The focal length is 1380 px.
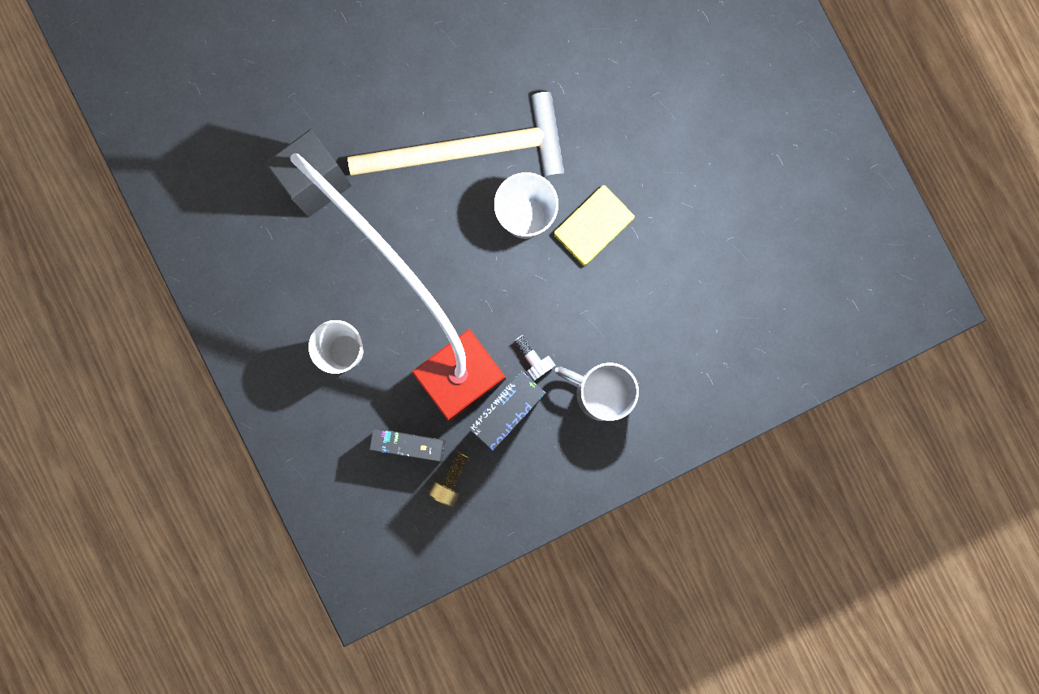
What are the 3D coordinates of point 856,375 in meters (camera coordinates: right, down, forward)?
(0.447, 0.038, 1.828)

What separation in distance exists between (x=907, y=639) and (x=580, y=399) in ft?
3.757

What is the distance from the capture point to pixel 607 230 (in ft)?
5.927

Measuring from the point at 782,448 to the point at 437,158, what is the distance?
3.475 feet

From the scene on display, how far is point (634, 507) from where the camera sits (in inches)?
101.09

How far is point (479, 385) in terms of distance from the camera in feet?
5.675

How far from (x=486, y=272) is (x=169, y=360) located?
3.185ft

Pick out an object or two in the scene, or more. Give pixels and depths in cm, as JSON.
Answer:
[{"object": "cup", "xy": [335, 347], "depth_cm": 182.2}, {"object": "box", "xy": [506, 410], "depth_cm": 164.0}]

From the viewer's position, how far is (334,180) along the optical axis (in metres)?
1.746

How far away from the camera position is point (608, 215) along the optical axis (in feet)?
5.931

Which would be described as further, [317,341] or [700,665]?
[700,665]

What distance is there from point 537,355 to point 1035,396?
4.022 feet

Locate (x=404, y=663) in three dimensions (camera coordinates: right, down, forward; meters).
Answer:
(-0.212, 0.584, 2.548)

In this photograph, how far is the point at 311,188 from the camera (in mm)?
1703

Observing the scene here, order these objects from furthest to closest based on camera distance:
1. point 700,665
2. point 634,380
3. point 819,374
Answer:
point 700,665
point 819,374
point 634,380

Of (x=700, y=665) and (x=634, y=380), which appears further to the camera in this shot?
(x=700, y=665)

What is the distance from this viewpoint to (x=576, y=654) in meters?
2.551

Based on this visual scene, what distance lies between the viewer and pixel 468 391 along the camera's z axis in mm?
1729
